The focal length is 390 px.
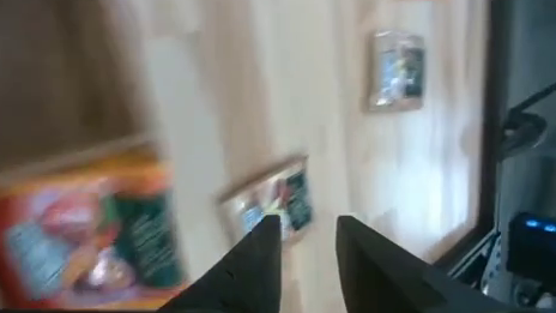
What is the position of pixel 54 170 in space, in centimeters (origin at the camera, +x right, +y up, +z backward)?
(-7.9, -0.5, -13.5)

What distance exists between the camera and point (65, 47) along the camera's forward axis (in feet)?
0.55

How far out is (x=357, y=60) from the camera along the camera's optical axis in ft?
0.99

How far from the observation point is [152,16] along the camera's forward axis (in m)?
0.19

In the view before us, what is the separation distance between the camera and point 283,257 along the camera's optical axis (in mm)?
283

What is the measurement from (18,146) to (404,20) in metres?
0.30

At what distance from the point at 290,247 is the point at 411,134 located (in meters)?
0.17

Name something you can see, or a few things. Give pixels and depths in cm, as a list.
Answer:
- orange tea sachet (78, 238): 14.4 cm

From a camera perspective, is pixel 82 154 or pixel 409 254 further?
pixel 82 154

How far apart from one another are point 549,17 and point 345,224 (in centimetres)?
345.1

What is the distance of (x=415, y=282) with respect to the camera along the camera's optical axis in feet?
0.22

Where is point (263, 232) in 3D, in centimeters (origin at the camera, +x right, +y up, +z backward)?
(-0.4, -1.8, -9.3)

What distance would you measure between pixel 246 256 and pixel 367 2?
0.27m

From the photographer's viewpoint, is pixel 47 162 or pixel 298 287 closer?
pixel 47 162

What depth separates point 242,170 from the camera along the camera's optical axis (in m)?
0.25

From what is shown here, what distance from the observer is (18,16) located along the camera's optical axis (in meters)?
0.15

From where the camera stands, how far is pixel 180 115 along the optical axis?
0.21 metres

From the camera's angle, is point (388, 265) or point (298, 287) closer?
point (388, 265)
